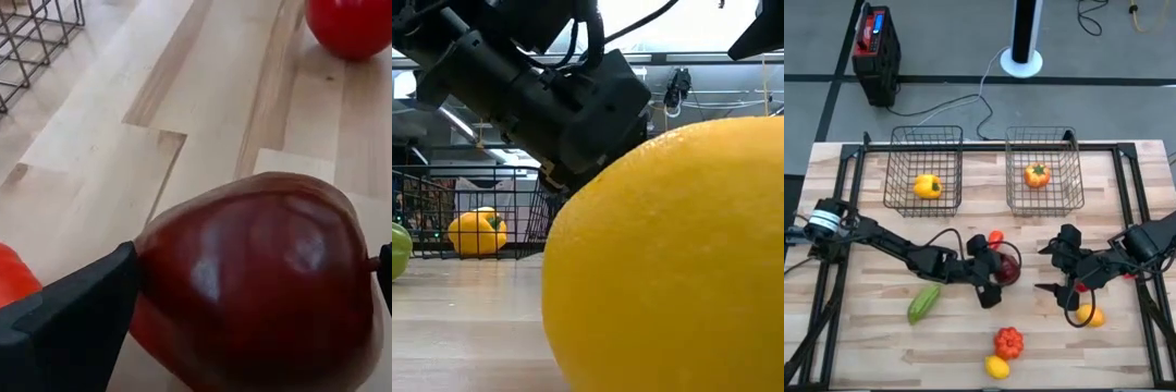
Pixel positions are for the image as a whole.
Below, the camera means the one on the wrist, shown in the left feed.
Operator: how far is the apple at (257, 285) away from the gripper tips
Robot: Close to 1.9 centimeters.
